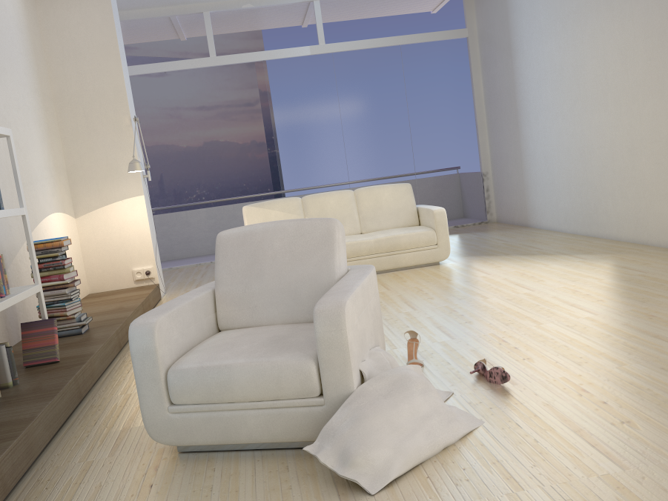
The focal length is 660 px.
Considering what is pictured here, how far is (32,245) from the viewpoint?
3931mm

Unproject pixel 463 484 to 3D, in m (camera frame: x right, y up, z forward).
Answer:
(0.42, -0.76, 2.13)

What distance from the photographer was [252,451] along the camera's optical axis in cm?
262

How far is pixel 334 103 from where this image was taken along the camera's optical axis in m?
9.47

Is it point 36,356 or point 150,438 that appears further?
point 36,356

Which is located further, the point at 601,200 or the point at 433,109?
the point at 433,109

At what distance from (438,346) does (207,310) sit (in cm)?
138

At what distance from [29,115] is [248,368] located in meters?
4.23

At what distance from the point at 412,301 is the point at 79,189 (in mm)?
3689

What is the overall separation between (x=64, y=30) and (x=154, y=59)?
7.96 metres

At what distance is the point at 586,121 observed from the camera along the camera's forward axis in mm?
6917

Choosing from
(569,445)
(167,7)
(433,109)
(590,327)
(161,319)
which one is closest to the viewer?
(569,445)

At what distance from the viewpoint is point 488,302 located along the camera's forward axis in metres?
4.69

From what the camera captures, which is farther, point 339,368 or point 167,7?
point 167,7

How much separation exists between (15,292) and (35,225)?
6.33ft

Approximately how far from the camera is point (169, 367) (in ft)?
8.85

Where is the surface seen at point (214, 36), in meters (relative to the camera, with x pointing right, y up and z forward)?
(-2.86, 5.12, 15.81)

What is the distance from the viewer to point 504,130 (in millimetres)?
9100

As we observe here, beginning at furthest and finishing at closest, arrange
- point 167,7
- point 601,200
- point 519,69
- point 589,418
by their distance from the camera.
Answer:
point 167,7 > point 519,69 > point 601,200 > point 589,418

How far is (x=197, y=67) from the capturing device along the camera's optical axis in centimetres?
915

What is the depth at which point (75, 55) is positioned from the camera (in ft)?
21.4

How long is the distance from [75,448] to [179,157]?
40.0 ft

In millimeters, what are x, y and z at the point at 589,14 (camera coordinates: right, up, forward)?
(2545, 2349, 6560)
